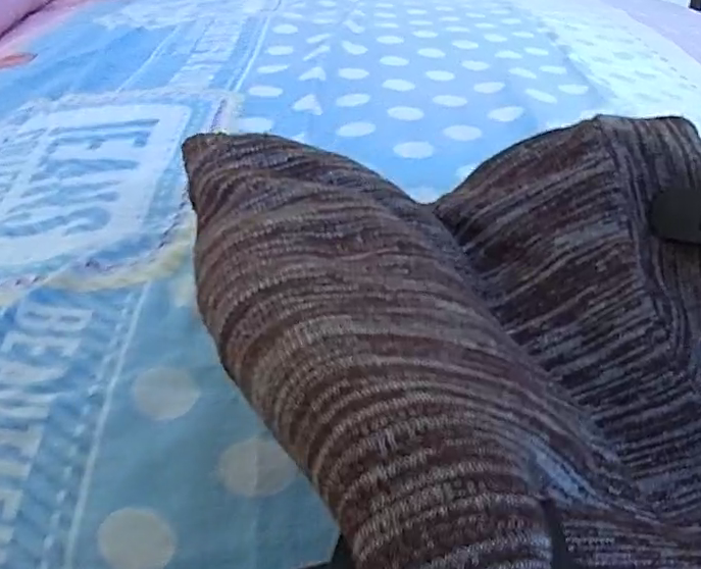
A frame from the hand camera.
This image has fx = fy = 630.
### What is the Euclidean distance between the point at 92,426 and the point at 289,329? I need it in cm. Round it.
16

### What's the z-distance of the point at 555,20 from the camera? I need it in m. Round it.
0.86

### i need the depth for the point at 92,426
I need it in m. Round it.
0.25

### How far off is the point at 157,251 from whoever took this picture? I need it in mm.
354

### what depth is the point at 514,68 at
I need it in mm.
639

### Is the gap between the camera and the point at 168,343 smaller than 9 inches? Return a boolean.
False

